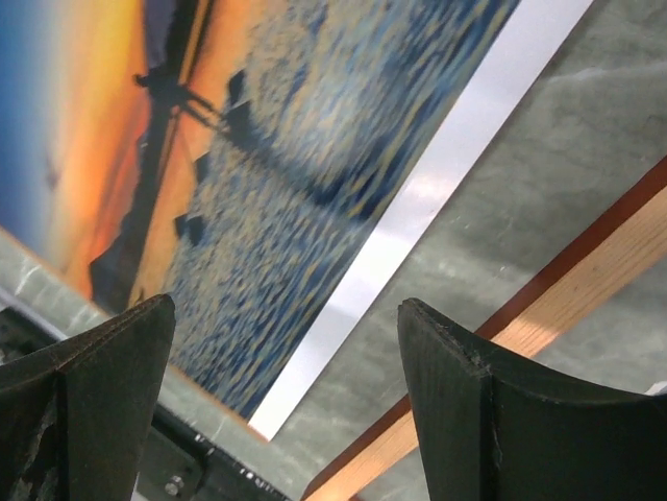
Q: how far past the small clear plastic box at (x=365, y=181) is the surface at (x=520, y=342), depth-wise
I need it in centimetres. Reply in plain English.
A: I can't tell, because I don't see any small clear plastic box.
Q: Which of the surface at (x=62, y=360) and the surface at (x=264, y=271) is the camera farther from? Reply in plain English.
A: I think the surface at (x=264, y=271).
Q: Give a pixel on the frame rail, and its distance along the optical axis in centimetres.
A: (x=603, y=252), 14.3 cm
